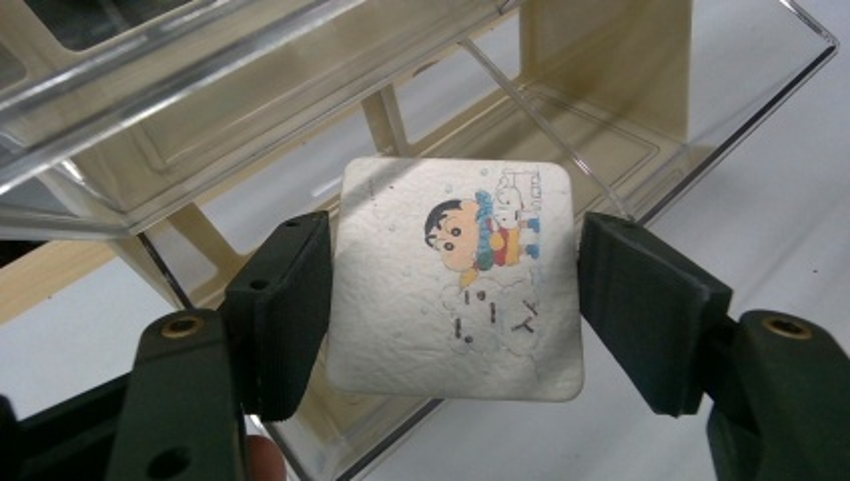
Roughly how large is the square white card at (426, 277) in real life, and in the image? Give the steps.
Real size ~ 5.0 cm
Edge pixels: (333, 275), (576, 282)
Size in the image = sqrt((576 - 333)**2 + (282 - 275)**2) = 243 px
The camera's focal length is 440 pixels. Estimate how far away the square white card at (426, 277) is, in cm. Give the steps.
Depth = focal length * real size / size in the image = 440 * 5.0 / 243 = 9.1 cm
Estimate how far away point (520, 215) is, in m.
0.09
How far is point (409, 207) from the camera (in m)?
0.10
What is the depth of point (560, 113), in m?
0.30
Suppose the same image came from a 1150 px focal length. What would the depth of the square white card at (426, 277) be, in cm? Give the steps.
Depth = focal length * real size / size in the image = 1150 * 5.0 / 243 = 23.7 cm
